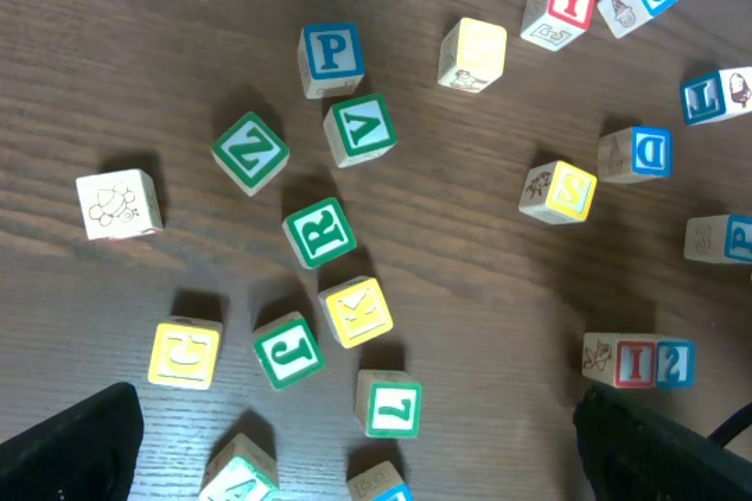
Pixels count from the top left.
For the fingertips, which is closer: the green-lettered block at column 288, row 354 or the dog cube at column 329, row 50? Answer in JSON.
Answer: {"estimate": "green-lettered block"}
